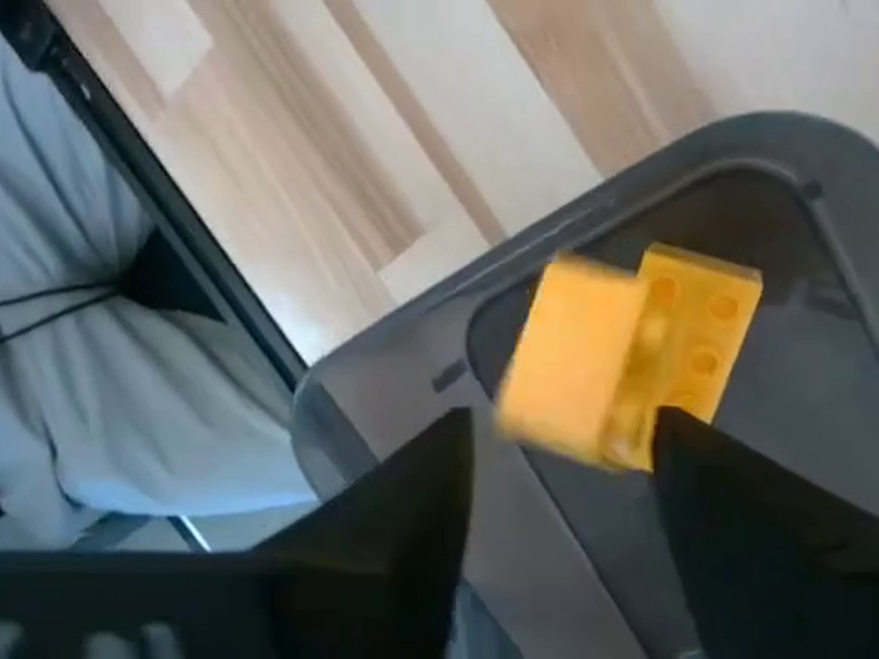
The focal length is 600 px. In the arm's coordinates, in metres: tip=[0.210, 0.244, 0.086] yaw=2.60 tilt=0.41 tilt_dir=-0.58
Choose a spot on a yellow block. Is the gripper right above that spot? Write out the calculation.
Yellow block: at (619, 357)
Going straight down, the gripper lands at: (598, 386)
Error right in the picture ≈ 0.004 m
Error up in the picture ≈ 0.006 m
Picture right, in the arm's axes = (cos(yaw), sin(yaw)) = (cos(2.60), sin(2.60)) = (-0.857, 0.516)
Picture up, in the arm's axes = (-sin(yaw), cos(yaw)) = (-0.516, -0.857)
Move = error right × picture right + error up × picture up = 0.004 × (-0.857, 0.516) + 0.006 × (-0.516, -0.857) = (-0.007, -0.003) m
Goal = tip + move = (0.210, 0.244) + (-0.007, -0.003) = (0.203, 0.241) m
Length of the move = √((-0.007)² + (-0.003)²) = 0.008 m
Lined up (within 0.02 m)? 0.008 < 0.02, so yes
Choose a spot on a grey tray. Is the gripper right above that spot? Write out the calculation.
Grey tray: at (867, 238)
Going straight down, the gripper lands at: (598, 386)
Error right in the picture ≈ 0.056 m
Error up in the picture ≈ 0.023 m
Picture right, in the arm's axes = (cos(yaw), sin(yaw)) = (cos(2.60), sin(2.60)) = (-0.857, 0.516)
Picture up, in the arm's axes = (-sin(yaw), cos(yaw)) = (-0.516, -0.857)
Move = error right × picture right + error up × picture up = 0.056 × (-0.857, 0.516) + 0.023 × (-0.516, -0.857) = (-0.060, 0.009) m
Goal = tip + move = (0.210, 0.244) + (-0.060, 0.009) = (0.150, 0.253) m
Length of the move = √((-0.060)² + 0.009²) = 0.061 m
Lined up (within 0.02 m)? 0.061 ≥ 0.02, so no
